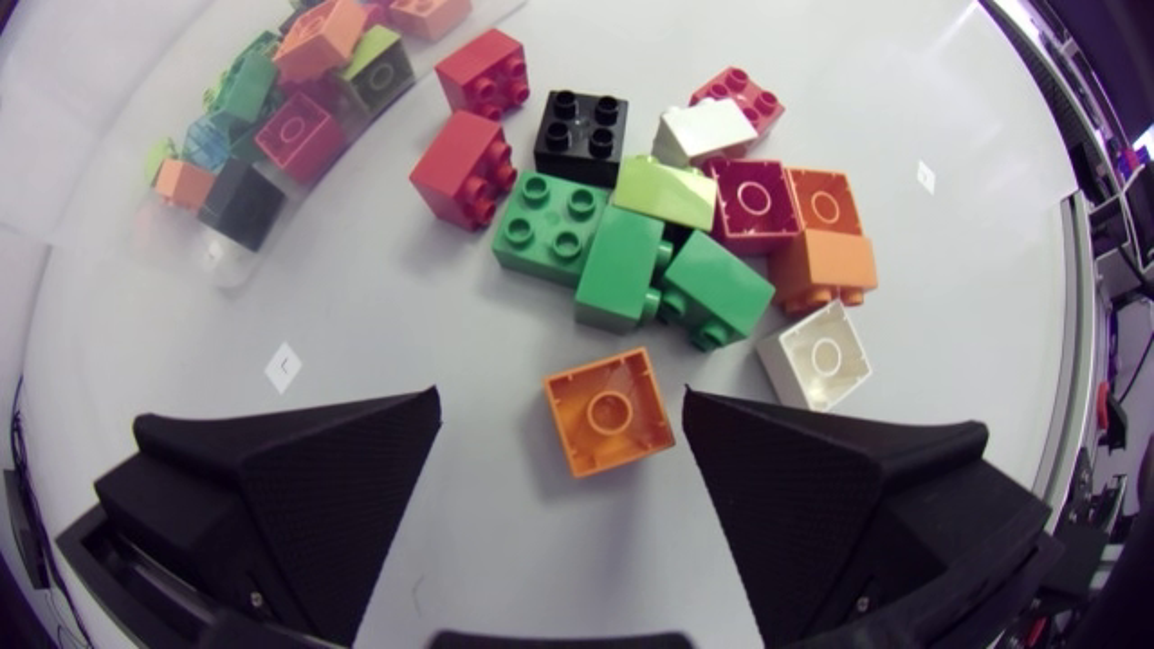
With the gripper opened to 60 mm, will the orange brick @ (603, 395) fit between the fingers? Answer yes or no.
yes
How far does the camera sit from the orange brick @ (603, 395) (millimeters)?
117 mm
